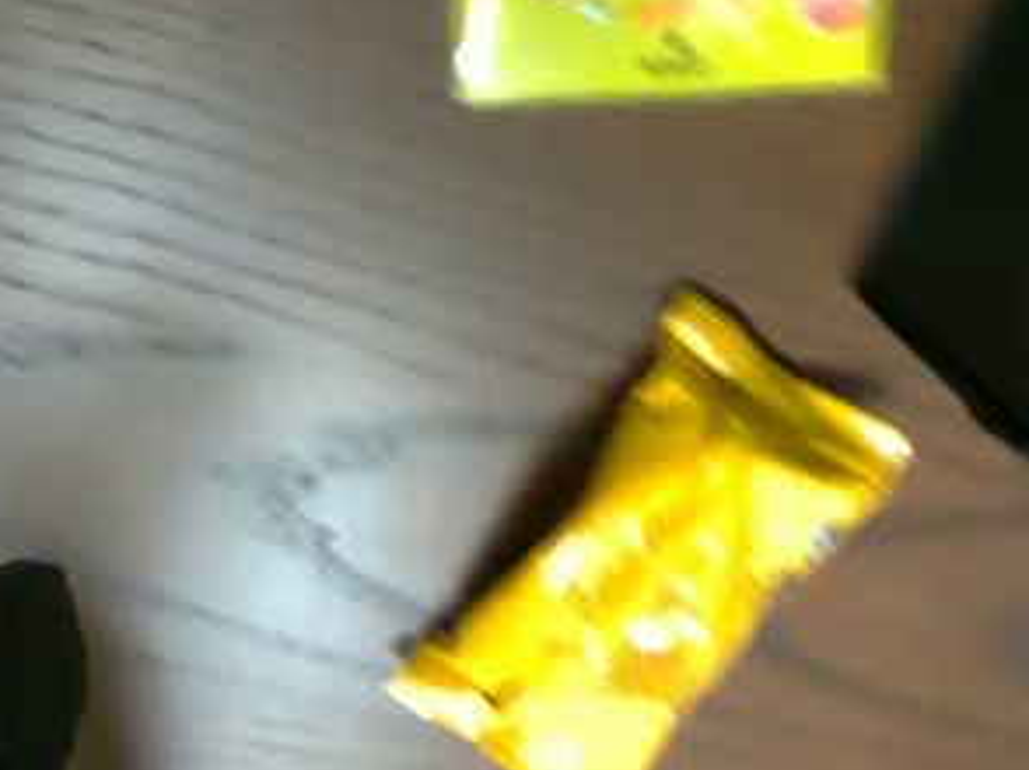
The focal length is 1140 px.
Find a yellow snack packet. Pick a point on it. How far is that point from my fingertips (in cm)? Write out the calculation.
Where the fingertips would meet: at (586, 628), depth ≈ 9.5 cm
Yellow snack packet: at (750, 463), depth ≈ 24.8 cm
Ahead = object depth − fingertip depth = 24.8 − 9.5 = 15.3 cm
Right of the fingertips ≈ 3.4 cm
Down from the fingertips ≈ 1.8 cm
Total distance = √(ahead² + right² + down²) = √(15.3² + 3.4² + 1.8²) = 15.8 cm
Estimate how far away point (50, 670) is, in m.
0.09
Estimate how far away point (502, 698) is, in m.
0.26
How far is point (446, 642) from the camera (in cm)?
27.3
